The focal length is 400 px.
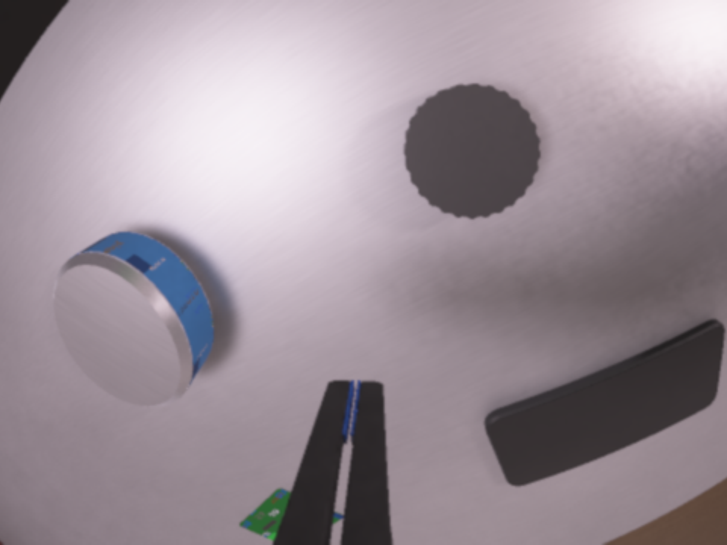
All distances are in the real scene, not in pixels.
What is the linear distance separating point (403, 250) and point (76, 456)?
348 mm

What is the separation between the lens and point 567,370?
0.186 m

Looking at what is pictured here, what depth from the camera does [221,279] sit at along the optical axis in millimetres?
181

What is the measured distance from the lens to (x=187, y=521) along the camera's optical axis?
29.1cm

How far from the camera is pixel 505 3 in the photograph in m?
0.121

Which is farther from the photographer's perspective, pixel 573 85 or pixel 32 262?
pixel 32 262

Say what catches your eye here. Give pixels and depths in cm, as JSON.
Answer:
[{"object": "phone", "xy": [608, 407], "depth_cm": 18.6}, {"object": "can", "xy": [134, 318], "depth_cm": 15.3}, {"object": "cap", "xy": [471, 150], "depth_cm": 12.9}]

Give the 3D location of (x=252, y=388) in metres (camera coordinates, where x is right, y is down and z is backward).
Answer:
(-0.062, 0.063, -0.208)

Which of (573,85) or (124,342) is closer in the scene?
(573,85)

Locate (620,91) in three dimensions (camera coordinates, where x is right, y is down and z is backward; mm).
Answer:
(103, -75, -128)

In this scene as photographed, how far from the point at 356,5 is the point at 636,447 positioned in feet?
0.996

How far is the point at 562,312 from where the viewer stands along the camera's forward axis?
17.2cm

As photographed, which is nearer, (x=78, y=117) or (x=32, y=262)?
(x=78, y=117)

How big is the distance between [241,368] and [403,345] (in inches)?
3.42

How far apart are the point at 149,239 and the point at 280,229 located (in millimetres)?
65

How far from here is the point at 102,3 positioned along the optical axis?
0.129m

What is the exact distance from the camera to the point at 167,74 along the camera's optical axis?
14.3 cm

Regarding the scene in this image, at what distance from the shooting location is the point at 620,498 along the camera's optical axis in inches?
9.36
